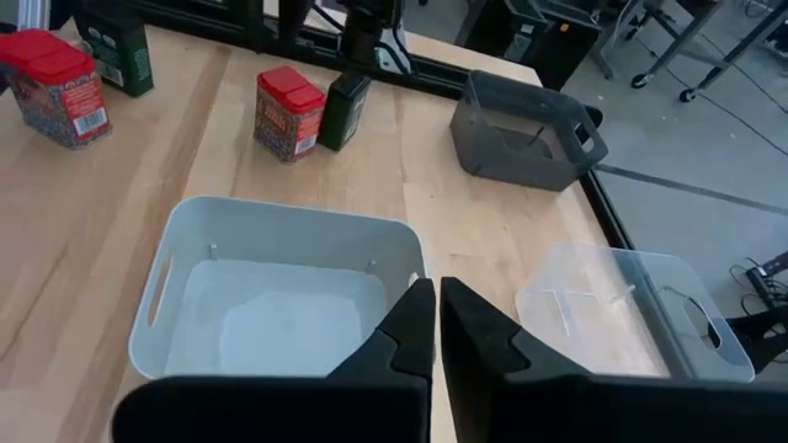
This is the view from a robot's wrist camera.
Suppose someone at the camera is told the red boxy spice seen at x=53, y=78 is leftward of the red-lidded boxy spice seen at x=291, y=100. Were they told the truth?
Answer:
Yes
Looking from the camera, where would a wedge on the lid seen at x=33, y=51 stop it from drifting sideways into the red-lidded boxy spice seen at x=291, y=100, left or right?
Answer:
Right
